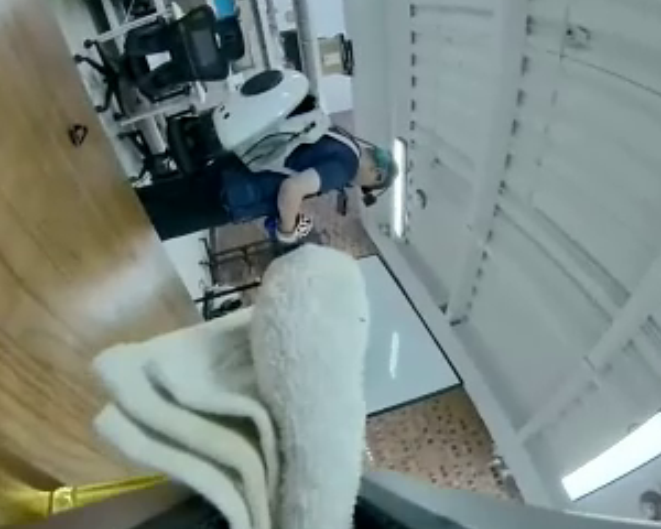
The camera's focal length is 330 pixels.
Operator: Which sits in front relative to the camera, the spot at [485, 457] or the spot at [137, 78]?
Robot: The spot at [137, 78].
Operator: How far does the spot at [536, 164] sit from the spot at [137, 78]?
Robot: 9.9 ft.
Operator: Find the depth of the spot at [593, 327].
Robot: 6.6 ft.
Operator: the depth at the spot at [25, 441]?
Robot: 0.6 ft.
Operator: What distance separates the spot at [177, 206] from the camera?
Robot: 4.7 ft.
